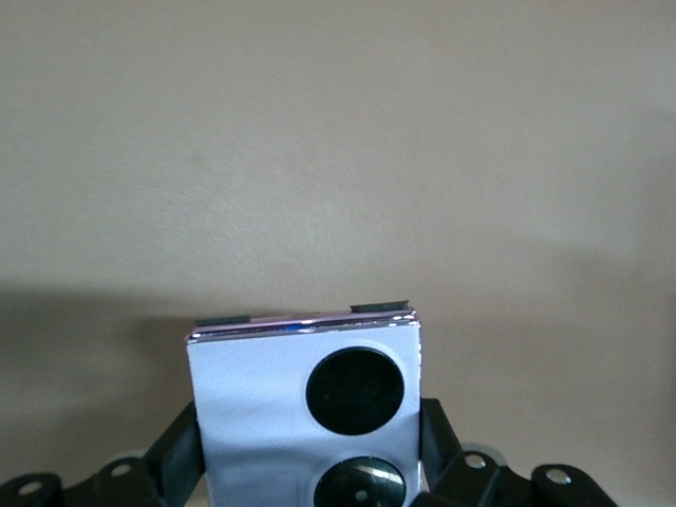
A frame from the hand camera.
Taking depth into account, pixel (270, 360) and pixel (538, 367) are 217 mm apart.
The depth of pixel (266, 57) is 208 mm.
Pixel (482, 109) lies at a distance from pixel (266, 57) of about 138 mm.
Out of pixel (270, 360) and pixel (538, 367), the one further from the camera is pixel (538, 367).
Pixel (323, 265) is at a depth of 218 mm.
